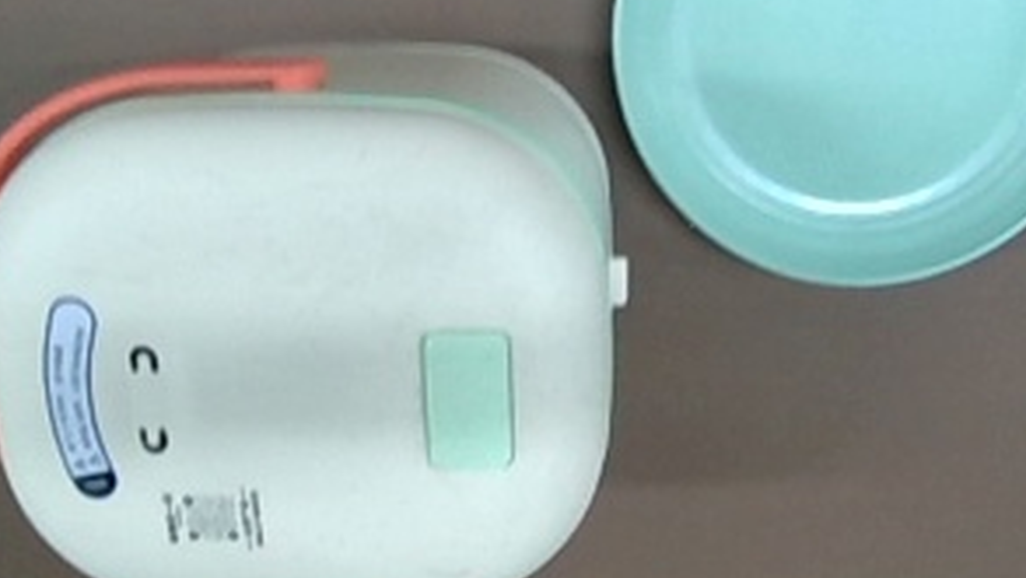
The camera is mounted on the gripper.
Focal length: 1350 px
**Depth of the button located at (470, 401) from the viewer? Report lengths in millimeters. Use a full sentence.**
In this image, the depth of the button located at (470, 401) is roughly 399 mm.

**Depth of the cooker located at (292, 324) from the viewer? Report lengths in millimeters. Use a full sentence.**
In this image, the depth of the cooker located at (292, 324) is roughly 391 mm.

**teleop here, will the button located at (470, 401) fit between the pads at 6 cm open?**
Yep

